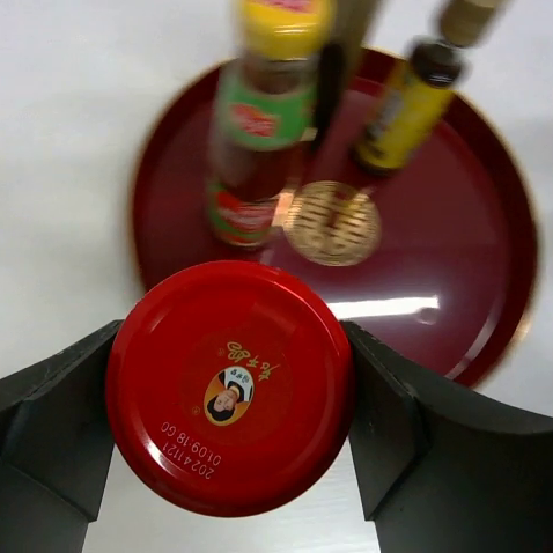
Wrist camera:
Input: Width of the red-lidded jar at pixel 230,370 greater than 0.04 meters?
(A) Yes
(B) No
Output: A
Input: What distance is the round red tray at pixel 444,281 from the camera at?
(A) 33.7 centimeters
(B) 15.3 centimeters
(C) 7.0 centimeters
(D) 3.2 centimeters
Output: A
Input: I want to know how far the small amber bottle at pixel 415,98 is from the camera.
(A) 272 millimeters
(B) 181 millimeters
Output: A
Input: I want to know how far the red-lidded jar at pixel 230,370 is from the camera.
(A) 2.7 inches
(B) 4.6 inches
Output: B
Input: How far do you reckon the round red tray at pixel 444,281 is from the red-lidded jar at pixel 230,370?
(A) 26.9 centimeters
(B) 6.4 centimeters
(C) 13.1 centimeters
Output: A
